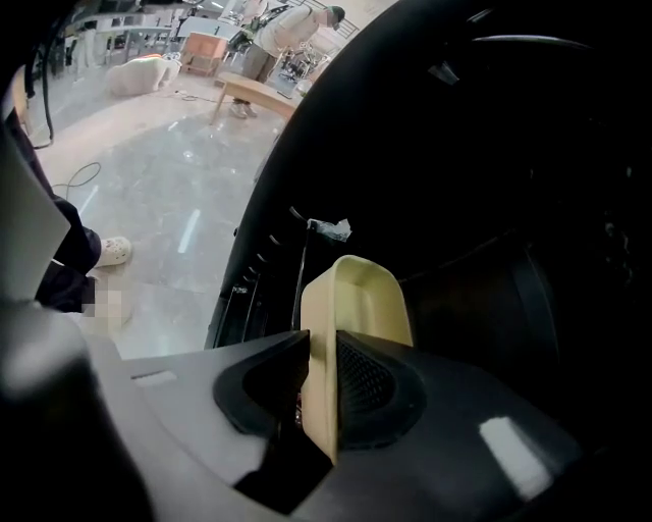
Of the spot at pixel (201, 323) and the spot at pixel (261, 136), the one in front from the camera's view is the spot at pixel (201, 323).
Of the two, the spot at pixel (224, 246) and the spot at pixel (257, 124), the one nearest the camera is the spot at pixel (224, 246).
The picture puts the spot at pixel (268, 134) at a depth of one thousand three hundred fifty-eight millimetres.
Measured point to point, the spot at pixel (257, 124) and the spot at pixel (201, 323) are one thousand nine hundred forty-six millimetres apart.
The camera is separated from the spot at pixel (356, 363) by seventy-three millimetres.
